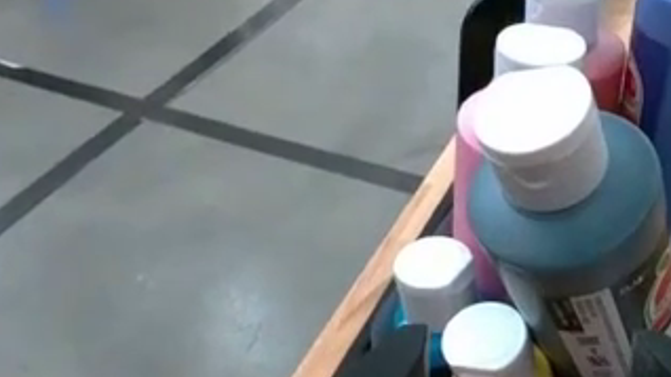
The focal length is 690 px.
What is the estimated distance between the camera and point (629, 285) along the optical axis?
0.161 metres

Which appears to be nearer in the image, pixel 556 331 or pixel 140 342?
pixel 556 331

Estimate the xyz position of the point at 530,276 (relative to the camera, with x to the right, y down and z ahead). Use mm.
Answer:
(48, 22, 163)

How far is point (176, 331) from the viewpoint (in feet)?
4.831

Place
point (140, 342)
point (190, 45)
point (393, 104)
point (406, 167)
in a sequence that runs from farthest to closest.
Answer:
1. point (190, 45)
2. point (393, 104)
3. point (406, 167)
4. point (140, 342)

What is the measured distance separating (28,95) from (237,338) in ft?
3.970

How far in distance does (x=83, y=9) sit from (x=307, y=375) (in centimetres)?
261.4

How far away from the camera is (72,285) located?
5.289 ft

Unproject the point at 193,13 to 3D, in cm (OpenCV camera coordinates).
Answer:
(-47.7, -60.3, 258.6)

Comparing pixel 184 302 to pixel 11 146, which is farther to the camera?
pixel 11 146

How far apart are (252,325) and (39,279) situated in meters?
0.509

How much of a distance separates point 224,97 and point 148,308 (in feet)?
2.674

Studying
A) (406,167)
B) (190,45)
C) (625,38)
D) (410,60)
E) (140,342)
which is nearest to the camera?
(625,38)

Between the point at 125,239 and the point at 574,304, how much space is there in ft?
5.380

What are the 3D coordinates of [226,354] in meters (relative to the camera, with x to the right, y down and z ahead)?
(-0.212, 0.335, 1.407)

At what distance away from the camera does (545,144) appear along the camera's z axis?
0.139 m

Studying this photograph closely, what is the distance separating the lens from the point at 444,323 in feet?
0.725

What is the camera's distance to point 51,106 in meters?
2.198

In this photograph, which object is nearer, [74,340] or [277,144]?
[74,340]

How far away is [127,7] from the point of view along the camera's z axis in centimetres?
266.3

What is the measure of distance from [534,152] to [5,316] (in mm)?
1620

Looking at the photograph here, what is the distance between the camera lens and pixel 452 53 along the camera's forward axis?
2.246 m

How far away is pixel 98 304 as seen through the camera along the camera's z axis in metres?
1.558
